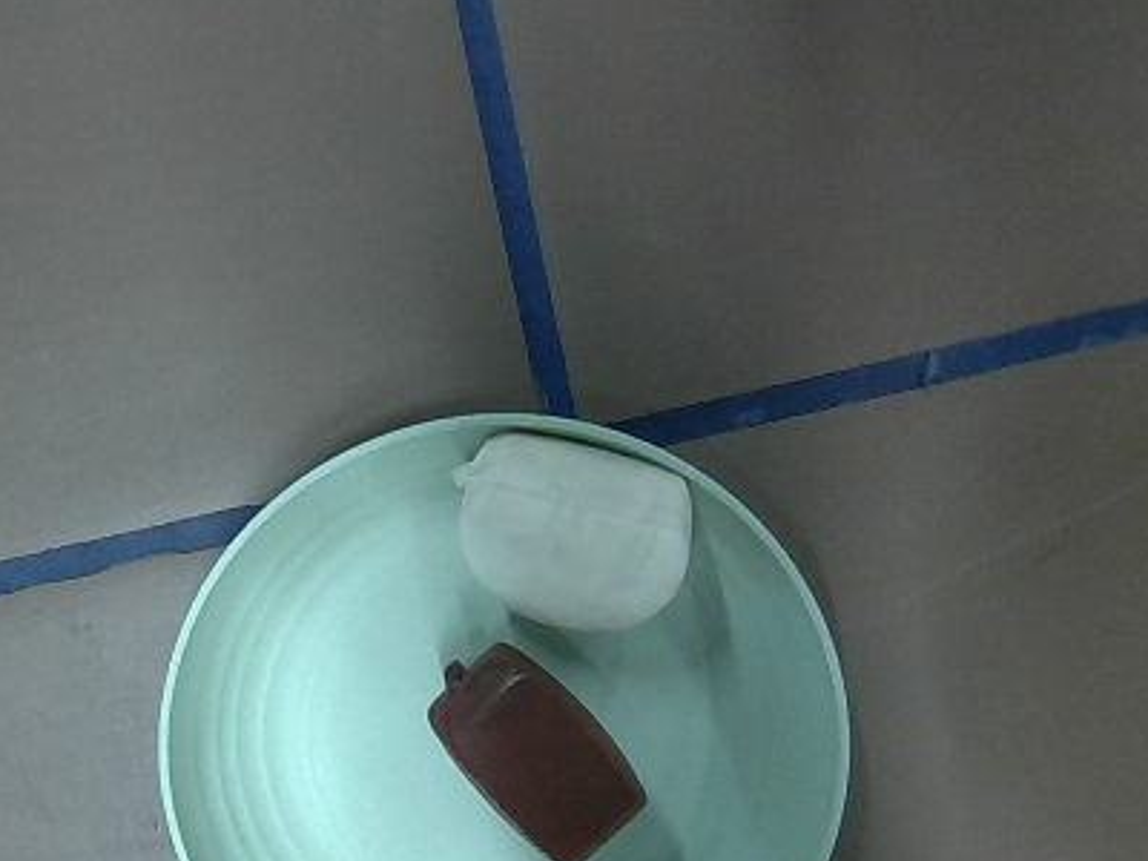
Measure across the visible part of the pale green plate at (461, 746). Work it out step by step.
Physical span ≈ 19.8 cm
Endpoints: (162, 746), (848, 746)
Span in pixels = 848 - 162 = 686 px
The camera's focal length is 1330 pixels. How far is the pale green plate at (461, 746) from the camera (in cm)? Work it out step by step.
Distance from the camera = focal length * physical span / span in pixels = 1330 * 19.8 / 686 = 38.4 cm
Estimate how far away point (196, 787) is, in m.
0.397
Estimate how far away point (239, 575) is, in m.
0.382
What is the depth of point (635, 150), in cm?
37.9
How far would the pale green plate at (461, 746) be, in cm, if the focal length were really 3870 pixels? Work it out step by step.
Distance from the camera = focal length * physical span / span in pixels = 3870 * 19.8 / 686 = 111.7 cm
